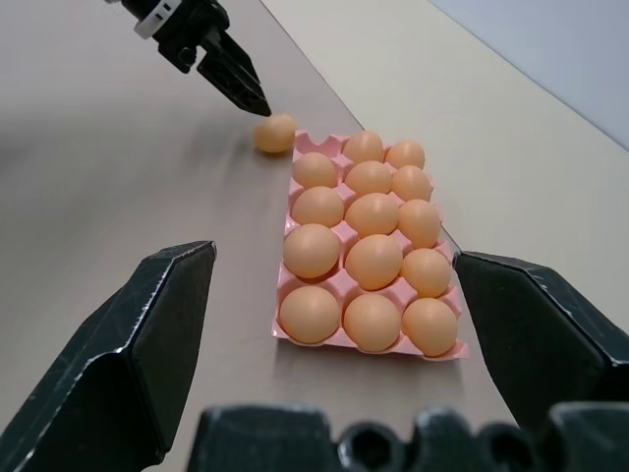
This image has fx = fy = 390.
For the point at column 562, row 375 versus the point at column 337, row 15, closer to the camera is the point at column 562, row 375.
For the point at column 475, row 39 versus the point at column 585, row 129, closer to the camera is the point at column 585, row 129.
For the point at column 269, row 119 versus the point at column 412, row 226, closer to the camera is the point at column 412, row 226.
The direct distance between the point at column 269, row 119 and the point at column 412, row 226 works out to 19 cm.
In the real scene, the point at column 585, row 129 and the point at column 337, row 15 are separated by 47 cm, point to point.
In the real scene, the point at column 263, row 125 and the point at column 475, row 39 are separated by 59 cm, point to point.
